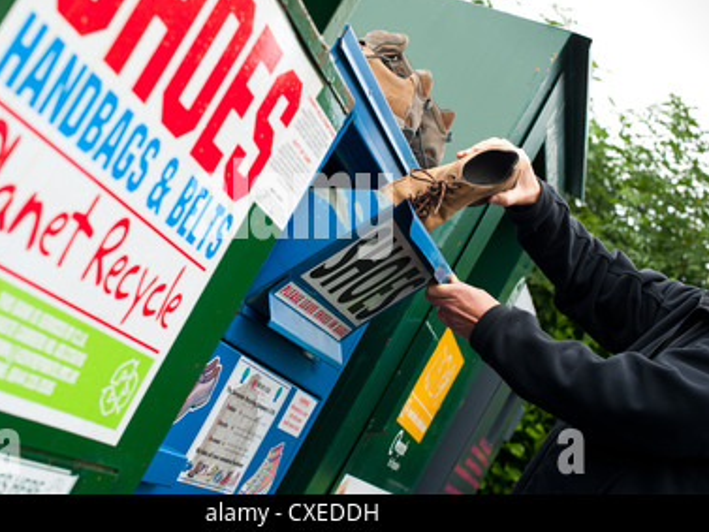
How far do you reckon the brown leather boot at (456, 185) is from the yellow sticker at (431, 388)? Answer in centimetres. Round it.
Somewhere around 110 centimetres.
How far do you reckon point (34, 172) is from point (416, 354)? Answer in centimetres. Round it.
Somewhere around 164 centimetres.
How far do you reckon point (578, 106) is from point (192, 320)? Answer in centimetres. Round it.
Somewhere around 192 centimetres.
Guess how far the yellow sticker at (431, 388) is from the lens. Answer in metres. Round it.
It's roughly 3.48 metres from the lens.
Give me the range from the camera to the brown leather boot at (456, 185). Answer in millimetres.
Estimated at 2495 millimetres.
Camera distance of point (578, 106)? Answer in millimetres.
Its depth is about 3728 millimetres.
